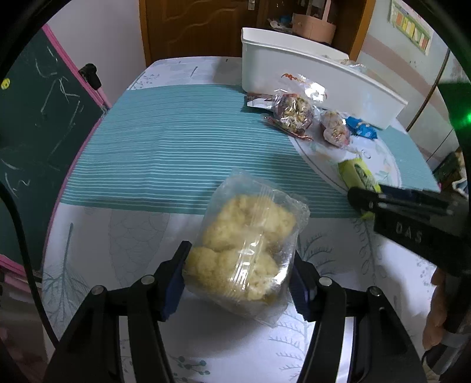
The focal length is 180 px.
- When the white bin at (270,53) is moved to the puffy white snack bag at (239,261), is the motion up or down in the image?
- Down.
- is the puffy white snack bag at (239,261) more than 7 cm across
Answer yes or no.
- No.
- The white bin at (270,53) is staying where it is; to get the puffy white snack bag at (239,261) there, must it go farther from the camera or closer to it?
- Farther.
